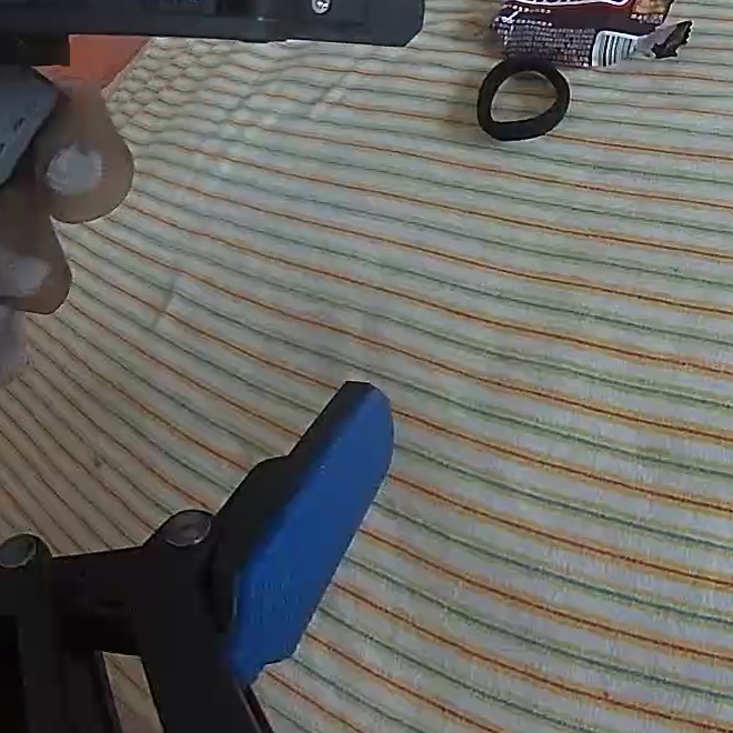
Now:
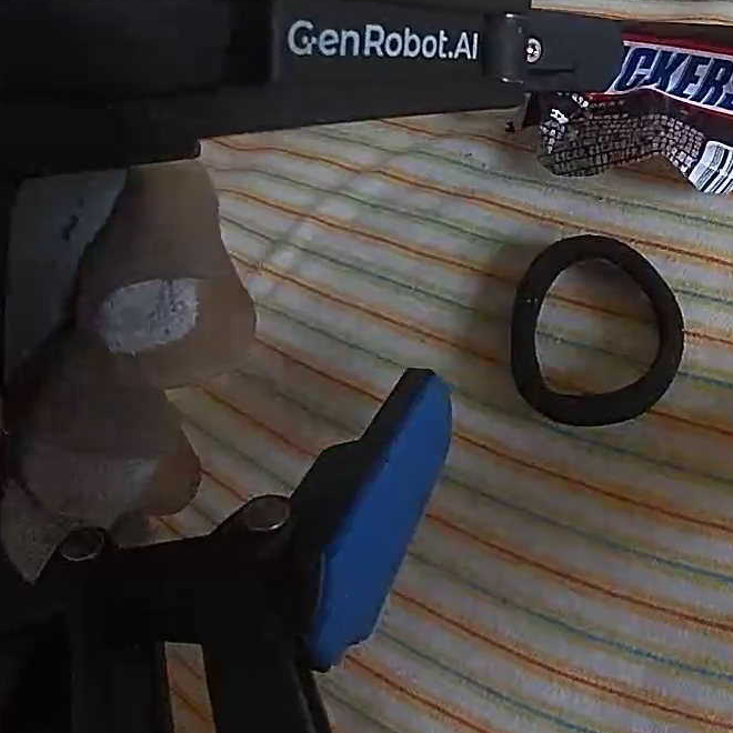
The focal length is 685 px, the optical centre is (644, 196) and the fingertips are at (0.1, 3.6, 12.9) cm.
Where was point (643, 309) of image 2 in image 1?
[550, 92]
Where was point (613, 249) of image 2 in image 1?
[533, 62]
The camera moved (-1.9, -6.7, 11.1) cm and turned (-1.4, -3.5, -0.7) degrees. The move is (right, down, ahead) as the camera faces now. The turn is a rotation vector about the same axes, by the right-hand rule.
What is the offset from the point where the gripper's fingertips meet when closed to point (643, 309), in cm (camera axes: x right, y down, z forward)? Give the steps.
In image 1: (550, 92)
Lens distortion: small
With the camera's turn undone = (550, 92) rotated by (1.4, 3.5, 0.7) degrees = (593, 75)
Disparity in y = 75 - 309 = -234 px
Pixels from centre = 75 - 196 = -121 px
Depth = (focal length * move down - pixels from centre * move ahead) / disparity = (685 * (-6.7) - (-121) * 11.1) / (-234) = (-4589.5 - (-1343.1)) / (-234) = -3246.4 / (-234) = 13.9 cm
Right of the camera = (x - centre x) * depth / focal length = (643 - 644) * 13.9 / 685 = 0.0 cm
Down from the camera = (y - centre y) * depth / focal length = (309 - 196) * 13.9 / 685 = 2.3 cm
Offset = (right, down, depth) - fingertips = (0.0, 2.3, 13.9) - (0.1, 3.6, 12.9) = (-0.1, -1.3, 1.0) cm
Between the fingers? maybe
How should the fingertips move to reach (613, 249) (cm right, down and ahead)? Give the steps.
In image 1: (533, 62)
Lens distortion: small
With the camera's turn undone = (533, 62) rotated by (1.4, 3.5, 0.7) degrees = (577, 45)
Disparity in y = 45 - 249 = -204 px
Pixels from centre = 45 - 196 = -151 px
Depth = (focal length * move down - pixels from centre * move ahead) / disparity = (685 * (-6.7) - (-151) * 11.1) / (-204) = (-4589.5 - (-1676.1)) / (-204) = -2913.4 / (-204) = 14.3 cm
Right of the camera = (x - centre x) * depth / focal length = (613 - 644) * 14.3 / 685 = -0.6 cm
Down from the camera = (y - centre y) * depth / focal length = (249 - 196) * 14.3 / 685 = 1.1 cm
Offset = (right, down, depth) - fingertips = (-0.6, 1.1, 14.3) - (0.1, 3.6, 12.9) = (-0.7, -2.5, 1.4) cm
Between the fingers? no
